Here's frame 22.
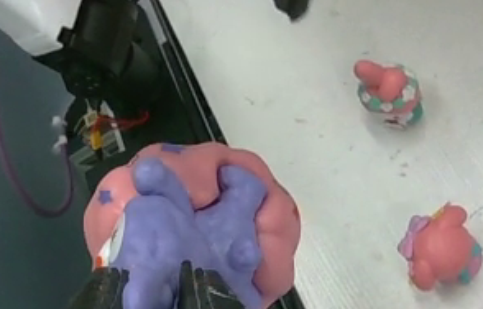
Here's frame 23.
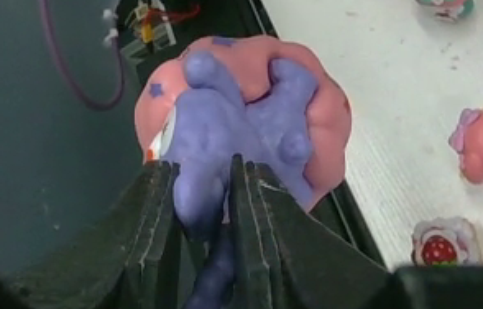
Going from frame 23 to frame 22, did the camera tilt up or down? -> Up.
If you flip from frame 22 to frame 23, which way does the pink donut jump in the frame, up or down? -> Up.
